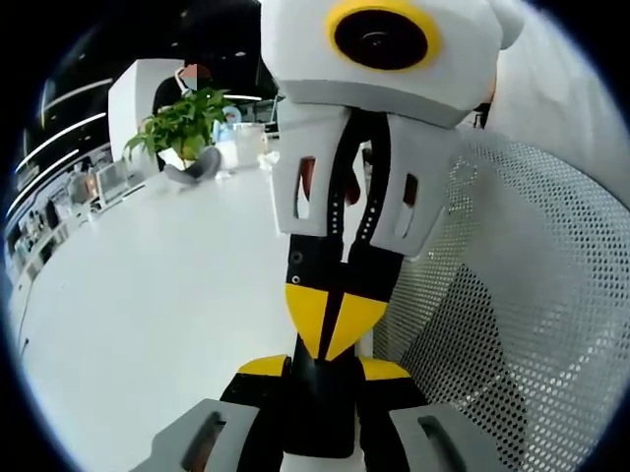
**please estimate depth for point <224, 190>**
0.402m.

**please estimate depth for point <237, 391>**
0.064m.

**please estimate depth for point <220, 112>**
0.436m.

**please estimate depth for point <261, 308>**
0.160m.

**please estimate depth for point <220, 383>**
0.105m.

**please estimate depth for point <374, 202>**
0.085m.

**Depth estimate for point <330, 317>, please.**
0.098m.

